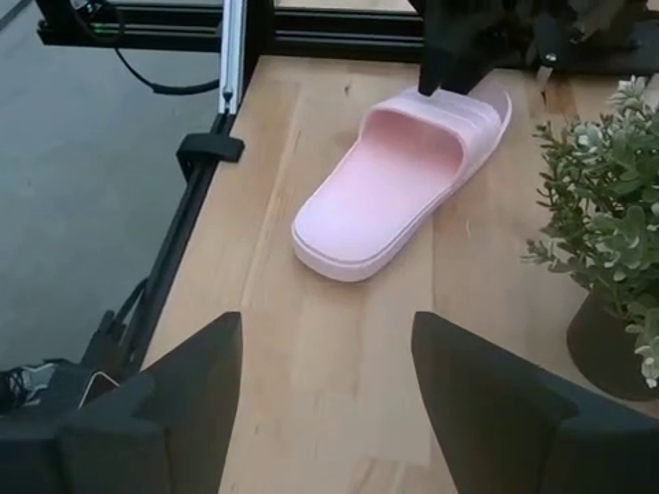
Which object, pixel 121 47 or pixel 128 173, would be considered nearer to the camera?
pixel 121 47

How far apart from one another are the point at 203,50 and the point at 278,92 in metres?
0.129

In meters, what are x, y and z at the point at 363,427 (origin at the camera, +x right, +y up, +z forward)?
(0.021, -0.113, 0.281)

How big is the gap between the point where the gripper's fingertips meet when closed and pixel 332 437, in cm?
19.5

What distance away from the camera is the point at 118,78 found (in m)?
2.035

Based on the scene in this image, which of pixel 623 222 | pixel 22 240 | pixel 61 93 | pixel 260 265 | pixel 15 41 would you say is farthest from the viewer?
pixel 15 41

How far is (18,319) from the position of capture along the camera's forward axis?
1.291 m

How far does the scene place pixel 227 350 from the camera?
0.274 feet

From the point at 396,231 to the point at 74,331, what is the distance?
1.261 meters

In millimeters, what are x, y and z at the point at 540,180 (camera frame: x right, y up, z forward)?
(184, 59, 409)

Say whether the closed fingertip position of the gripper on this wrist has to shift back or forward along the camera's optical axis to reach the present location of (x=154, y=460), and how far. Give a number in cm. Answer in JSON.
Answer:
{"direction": "back", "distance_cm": 6.0}

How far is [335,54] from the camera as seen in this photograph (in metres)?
0.521

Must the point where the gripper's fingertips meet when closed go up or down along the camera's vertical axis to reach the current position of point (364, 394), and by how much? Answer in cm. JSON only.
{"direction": "down", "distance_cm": 7.7}

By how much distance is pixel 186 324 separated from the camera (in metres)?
0.321

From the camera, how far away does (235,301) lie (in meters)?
0.333

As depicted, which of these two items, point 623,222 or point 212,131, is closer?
point 623,222

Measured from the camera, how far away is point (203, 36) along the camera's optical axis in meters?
0.527

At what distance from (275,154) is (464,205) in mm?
179

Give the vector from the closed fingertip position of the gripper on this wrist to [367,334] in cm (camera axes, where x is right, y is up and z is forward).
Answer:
(2.5, -4.2, 21.0)

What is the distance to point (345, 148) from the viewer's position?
43.3 centimetres

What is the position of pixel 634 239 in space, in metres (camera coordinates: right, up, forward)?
(0.115, 0.003, 0.178)

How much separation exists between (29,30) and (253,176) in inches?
107.61

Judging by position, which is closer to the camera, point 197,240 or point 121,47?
point 197,240

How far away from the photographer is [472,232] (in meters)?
0.374

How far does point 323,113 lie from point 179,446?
440mm

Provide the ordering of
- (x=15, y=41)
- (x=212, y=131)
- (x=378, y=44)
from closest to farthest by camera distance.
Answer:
(x=212, y=131), (x=378, y=44), (x=15, y=41)

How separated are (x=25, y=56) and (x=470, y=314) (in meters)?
2.684
